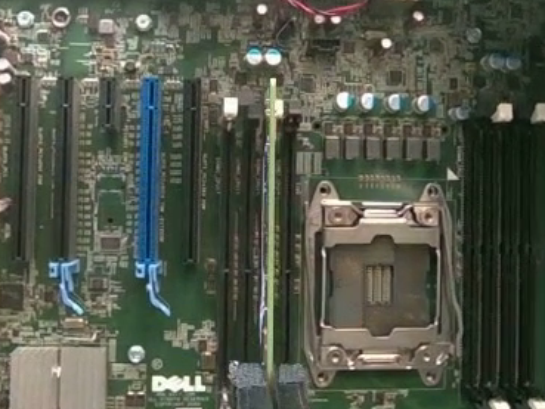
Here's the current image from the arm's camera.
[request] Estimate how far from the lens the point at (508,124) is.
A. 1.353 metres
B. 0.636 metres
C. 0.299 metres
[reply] C
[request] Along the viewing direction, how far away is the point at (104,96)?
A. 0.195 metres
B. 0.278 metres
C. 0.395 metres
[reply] B
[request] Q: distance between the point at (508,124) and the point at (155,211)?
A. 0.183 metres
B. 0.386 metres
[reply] A
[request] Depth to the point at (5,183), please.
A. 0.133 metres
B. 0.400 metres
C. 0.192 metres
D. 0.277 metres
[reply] D
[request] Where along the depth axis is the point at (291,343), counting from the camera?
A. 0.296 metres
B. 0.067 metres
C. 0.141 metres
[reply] A
